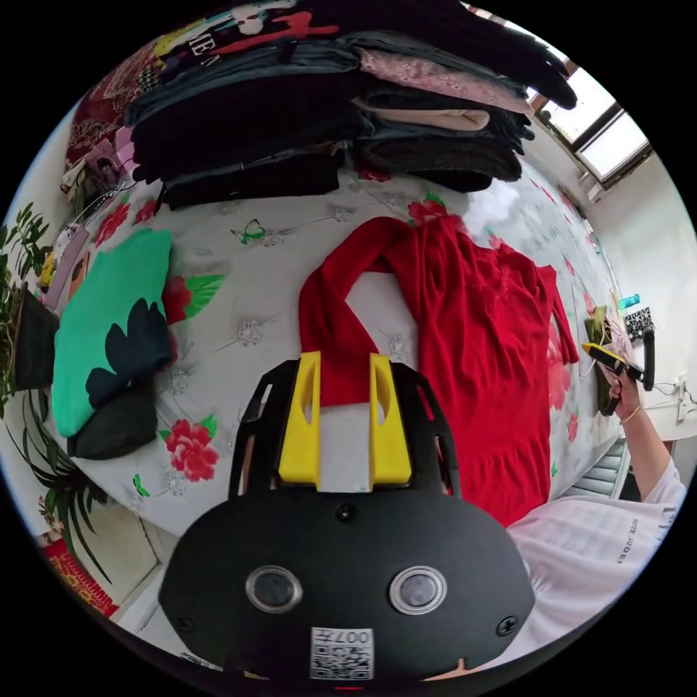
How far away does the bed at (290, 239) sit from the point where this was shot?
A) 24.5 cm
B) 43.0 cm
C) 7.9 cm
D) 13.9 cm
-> A
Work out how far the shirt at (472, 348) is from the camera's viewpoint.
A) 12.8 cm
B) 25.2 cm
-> B
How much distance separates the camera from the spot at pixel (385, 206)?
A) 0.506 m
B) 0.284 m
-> B
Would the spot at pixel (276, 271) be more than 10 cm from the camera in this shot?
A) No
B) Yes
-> B
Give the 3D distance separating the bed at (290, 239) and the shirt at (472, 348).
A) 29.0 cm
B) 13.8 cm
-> A
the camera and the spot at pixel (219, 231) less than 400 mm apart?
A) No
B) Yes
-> B
